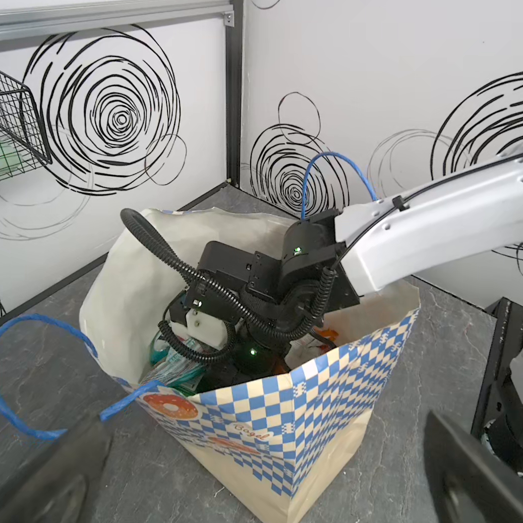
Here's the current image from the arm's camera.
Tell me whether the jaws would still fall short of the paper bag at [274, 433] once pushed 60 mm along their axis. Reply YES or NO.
YES

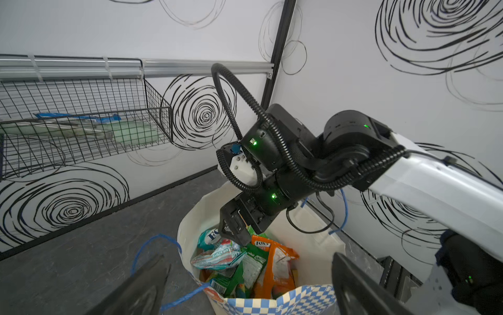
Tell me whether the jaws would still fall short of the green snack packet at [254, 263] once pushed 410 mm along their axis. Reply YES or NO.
NO

